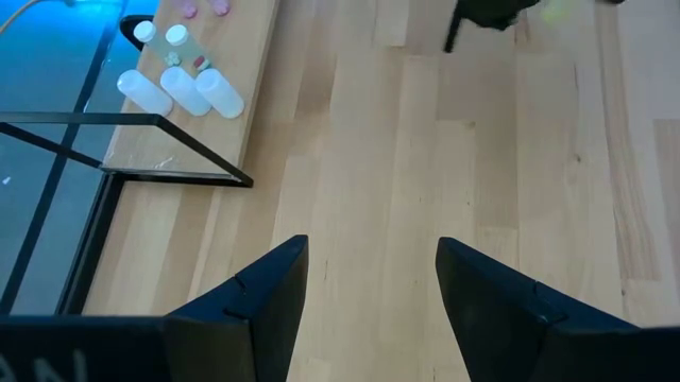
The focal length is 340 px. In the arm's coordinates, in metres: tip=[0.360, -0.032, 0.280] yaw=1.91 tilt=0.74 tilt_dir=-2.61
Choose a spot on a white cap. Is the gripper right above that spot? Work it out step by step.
White cap: at (177, 33)
Spot straight below the gripper: (398, 308)
Error right in the image: about -0.245 m
Error up in the image: about 0.315 m
Image right, in the arm's axes = (cos(yaw), sin(yaw)) = (cos(1.91), sin(1.91)) = (-0.333, 0.943)
Image up, in the arm's axes = (-sin(yaw), cos(yaw)) = (-0.943, -0.333)
Move = error right * image right + error up * image up = -0.245 * (-0.333, 0.943) + 0.315 * (-0.943, -0.333) = (-0.215, -0.336) m
Goal = tip + move = (0.360, -0.032) + (-0.215, -0.336) = (0.145, -0.368) m
Length of the move = sqrt((-0.215)^2 + (-0.336)^2) = 0.399 m
Lined up (within 0.02 m)? 0.399 >= 0.02, so no
